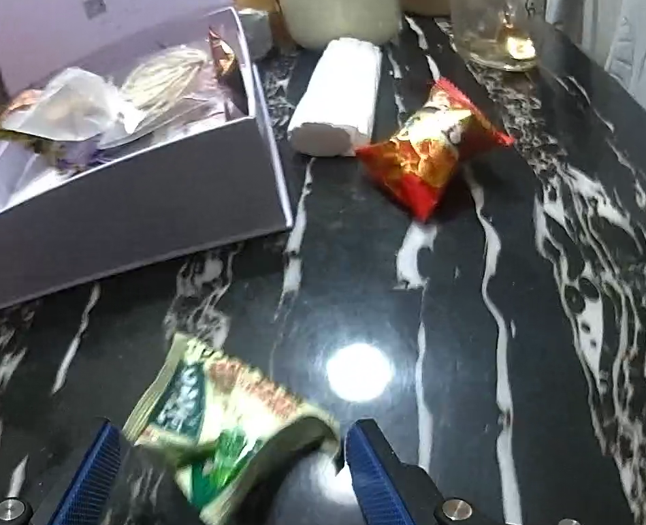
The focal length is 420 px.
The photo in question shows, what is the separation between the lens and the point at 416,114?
0.611 ft

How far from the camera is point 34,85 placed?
291mm

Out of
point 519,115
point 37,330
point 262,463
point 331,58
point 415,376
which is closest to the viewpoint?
point 262,463

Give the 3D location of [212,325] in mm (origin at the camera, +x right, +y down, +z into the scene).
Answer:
(-44, 25, 162)

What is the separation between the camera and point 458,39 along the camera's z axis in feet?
0.945

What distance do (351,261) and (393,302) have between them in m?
0.027

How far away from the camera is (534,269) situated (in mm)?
159

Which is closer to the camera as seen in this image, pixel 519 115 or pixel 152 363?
pixel 152 363

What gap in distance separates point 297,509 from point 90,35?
0.374 meters

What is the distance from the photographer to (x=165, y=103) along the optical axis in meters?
0.230

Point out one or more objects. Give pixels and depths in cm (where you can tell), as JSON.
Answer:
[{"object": "red snack packet", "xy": [433, 154], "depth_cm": 17.3}, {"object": "green snack packet", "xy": [235, 427], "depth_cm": 10.8}, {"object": "white roll", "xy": [341, 97], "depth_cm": 22.9}, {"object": "glass", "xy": [487, 5]}]

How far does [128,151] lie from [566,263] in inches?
10.24

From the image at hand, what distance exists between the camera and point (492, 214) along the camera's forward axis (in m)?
0.182

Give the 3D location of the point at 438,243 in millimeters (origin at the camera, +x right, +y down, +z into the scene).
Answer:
(50, -9, 174)

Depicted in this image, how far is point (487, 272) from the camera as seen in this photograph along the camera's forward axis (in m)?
0.161

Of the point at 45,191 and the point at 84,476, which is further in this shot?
the point at 45,191

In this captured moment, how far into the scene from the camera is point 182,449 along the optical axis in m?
0.108

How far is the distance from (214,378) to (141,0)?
32.1cm
